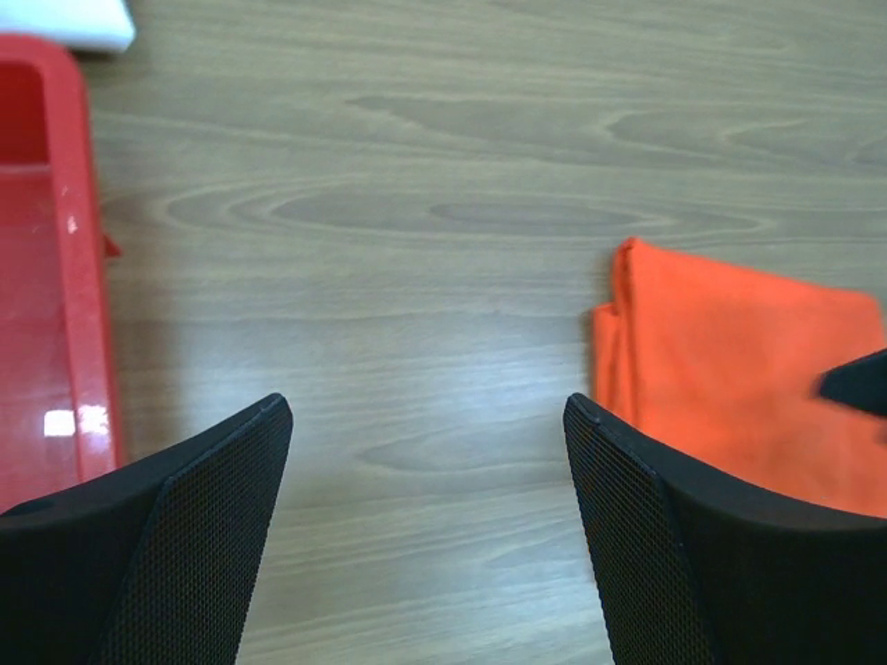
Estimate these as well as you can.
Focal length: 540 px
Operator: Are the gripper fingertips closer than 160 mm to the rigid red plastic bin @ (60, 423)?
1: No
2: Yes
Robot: 1
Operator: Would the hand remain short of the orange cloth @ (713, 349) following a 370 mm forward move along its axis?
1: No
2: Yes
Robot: 1
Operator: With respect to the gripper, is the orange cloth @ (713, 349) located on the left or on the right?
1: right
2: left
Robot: 1
